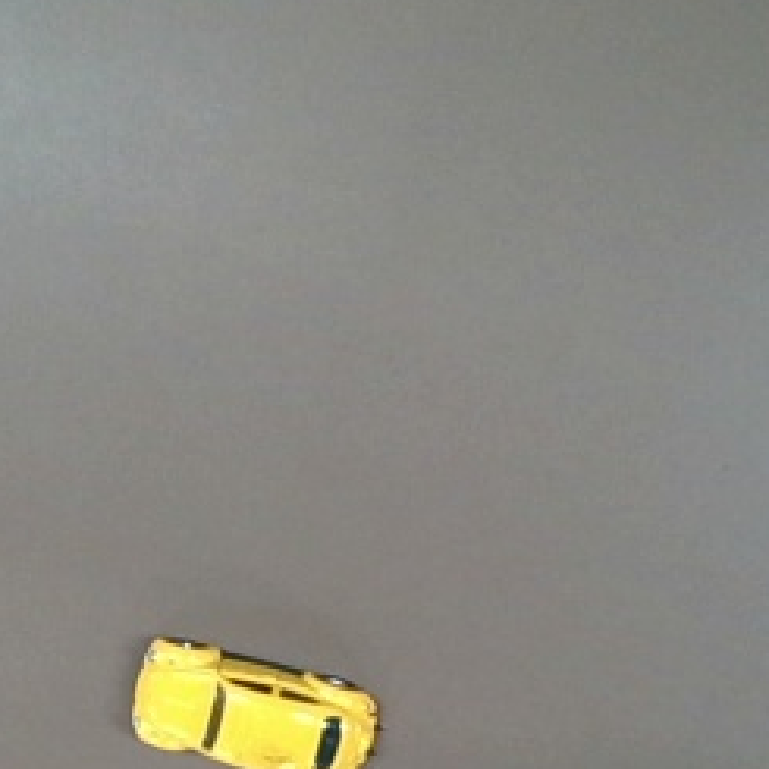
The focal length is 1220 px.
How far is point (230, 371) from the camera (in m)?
0.532
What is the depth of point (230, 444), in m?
0.536
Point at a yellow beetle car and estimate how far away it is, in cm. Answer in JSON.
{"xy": [236, 710], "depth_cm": 51.1}
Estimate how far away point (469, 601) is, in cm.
53.8
